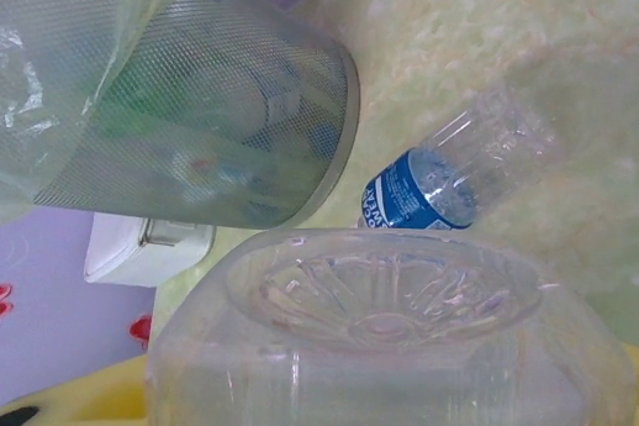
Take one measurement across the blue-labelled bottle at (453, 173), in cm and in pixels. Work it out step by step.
True size ≈ 6.1 cm
Endpoints: (426, 138), (484, 213)
Apparent size = √((484 − 426)² + (213 − 138)²) = 95 px
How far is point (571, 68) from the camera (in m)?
0.301
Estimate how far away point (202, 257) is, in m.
0.600
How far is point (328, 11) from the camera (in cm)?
53.3
